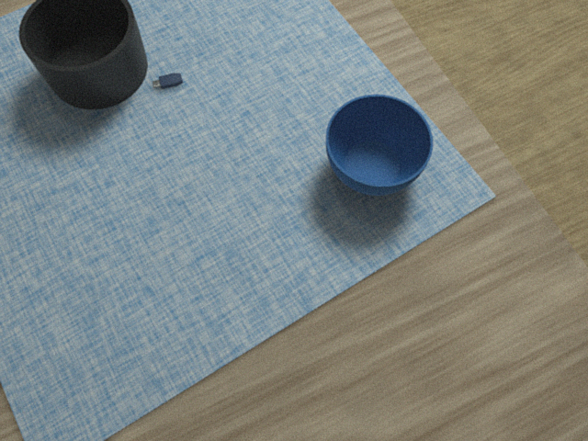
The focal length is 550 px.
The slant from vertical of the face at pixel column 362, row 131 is 37 degrees.
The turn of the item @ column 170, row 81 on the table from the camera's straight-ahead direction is 73 degrees.
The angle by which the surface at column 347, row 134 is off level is 57 degrees.
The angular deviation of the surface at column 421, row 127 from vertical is 7 degrees.
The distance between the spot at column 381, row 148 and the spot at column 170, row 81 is 216 mm.
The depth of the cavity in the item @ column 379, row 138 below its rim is 45 mm.
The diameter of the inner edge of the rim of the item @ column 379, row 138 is 86 mm.
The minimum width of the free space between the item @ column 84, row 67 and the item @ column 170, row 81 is 10 mm.
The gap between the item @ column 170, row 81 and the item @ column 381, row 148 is 162 mm.
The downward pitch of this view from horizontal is 67 degrees.
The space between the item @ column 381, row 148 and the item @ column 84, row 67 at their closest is 192 mm.
